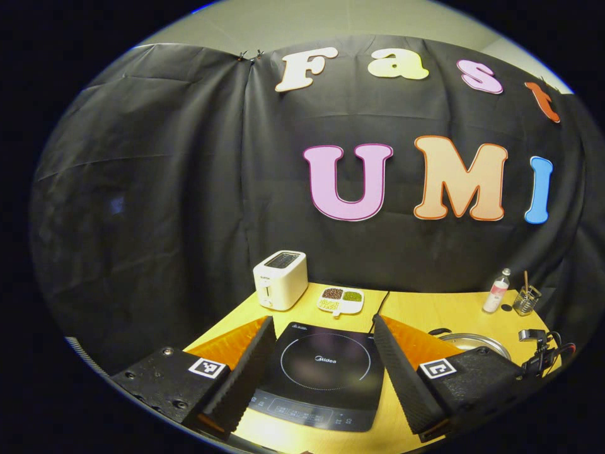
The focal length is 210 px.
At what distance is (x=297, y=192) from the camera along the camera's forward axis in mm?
688

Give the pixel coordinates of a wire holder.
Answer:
(525, 300)

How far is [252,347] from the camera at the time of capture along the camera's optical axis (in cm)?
9.5

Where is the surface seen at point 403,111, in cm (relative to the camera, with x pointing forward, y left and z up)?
(47.8, -30.2, 42.2)

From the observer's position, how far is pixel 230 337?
0.341 feet

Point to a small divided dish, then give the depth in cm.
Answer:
(341, 299), 62.4 cm

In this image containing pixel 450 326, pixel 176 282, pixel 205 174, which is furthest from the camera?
pixel 205 174

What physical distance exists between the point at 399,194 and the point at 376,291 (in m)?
0.402

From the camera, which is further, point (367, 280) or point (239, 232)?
point (239, 232)

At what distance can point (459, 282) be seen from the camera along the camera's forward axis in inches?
21.64

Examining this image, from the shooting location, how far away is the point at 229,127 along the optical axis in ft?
2.250

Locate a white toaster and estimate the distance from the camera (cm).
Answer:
(280, 279), 54.7 cm

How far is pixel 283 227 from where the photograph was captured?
0.742 metres

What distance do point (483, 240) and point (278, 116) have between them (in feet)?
2.934

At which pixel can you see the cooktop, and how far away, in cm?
(322,372), 30.1 cm

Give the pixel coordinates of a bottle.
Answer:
(496, 292)

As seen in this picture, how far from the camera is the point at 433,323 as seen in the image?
1.443 ft

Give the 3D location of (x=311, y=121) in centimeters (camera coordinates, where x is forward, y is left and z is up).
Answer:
(60.1, -1.8, 40.9)

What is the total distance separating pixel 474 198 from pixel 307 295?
0.684m

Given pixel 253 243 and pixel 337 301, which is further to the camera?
pixel 253 243

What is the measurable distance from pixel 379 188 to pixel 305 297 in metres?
0.481

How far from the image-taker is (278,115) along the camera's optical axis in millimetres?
639
